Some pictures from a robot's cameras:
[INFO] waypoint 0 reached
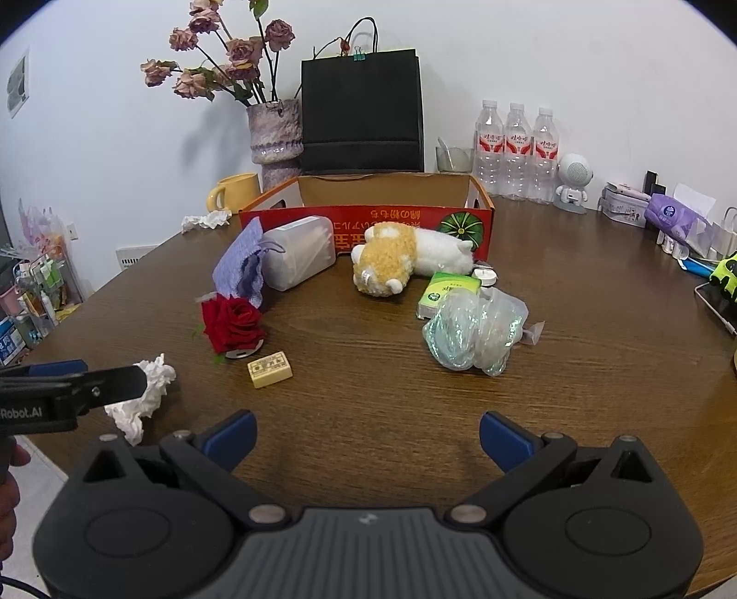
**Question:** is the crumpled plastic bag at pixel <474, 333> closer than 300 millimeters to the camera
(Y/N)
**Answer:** Y

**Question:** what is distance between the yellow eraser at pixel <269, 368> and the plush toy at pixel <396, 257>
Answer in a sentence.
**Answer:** My estimate is 157 millimeters.

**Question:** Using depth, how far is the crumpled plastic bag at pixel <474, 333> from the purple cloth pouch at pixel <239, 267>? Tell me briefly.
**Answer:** About 231 millimeters apart.

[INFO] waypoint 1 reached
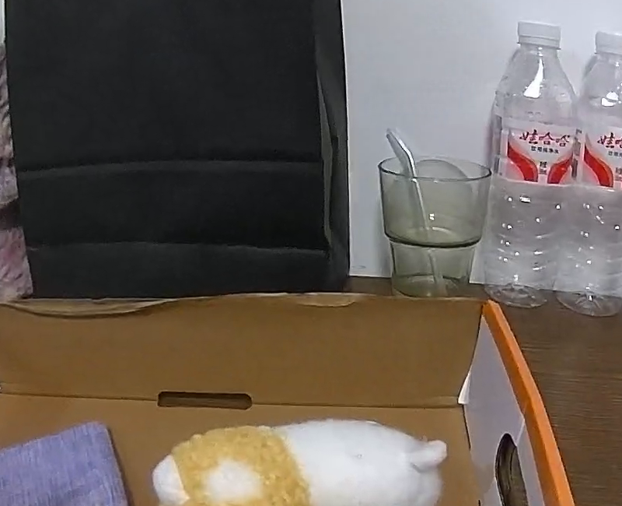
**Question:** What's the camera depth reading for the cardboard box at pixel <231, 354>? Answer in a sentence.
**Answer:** The cardboard box at pixel <231, 354> sits about 322 millimeters away.

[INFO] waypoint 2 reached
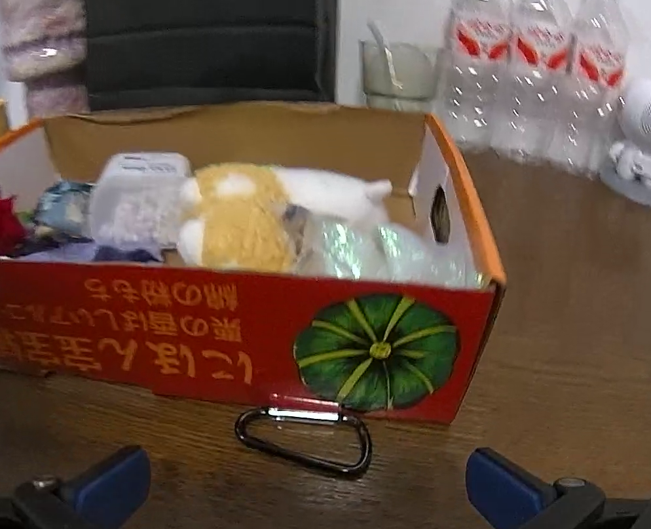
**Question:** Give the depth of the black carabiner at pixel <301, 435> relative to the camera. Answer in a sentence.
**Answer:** It's 183 millimeters away.

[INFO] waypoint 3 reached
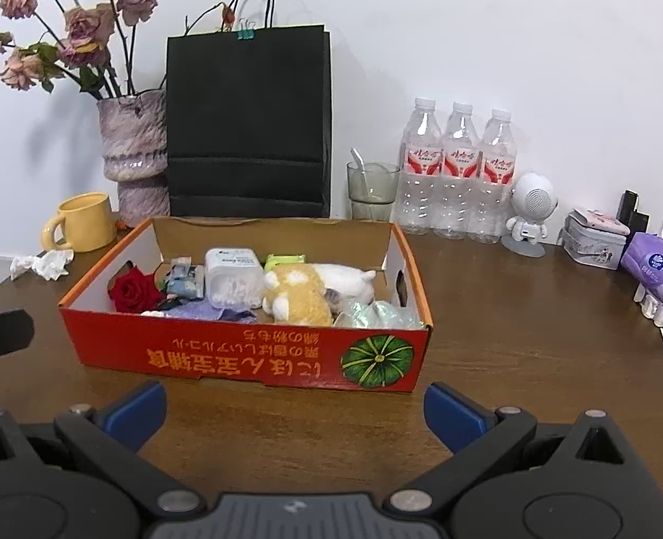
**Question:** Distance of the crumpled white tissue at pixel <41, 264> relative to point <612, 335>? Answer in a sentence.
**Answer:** The distance is about 810 millimeters.

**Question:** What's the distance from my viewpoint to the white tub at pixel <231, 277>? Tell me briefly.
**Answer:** Close to 416 millimeters.

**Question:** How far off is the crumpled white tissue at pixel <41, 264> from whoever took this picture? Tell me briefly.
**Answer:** Close to 482 millimeters.

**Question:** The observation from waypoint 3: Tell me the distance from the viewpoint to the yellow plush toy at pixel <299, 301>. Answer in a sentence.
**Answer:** The yellow plush toy at pixel <299, 301> sits about 356 millimeters away.

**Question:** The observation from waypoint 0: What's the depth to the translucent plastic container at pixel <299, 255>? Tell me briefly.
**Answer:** Roughly 359 millimeters.

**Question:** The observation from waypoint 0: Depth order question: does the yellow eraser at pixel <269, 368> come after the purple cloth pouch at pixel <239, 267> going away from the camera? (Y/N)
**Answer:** N

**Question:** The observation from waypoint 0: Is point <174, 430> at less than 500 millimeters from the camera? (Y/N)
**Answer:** Y

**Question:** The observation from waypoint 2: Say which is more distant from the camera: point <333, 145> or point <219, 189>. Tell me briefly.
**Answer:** Point <333, 145>.

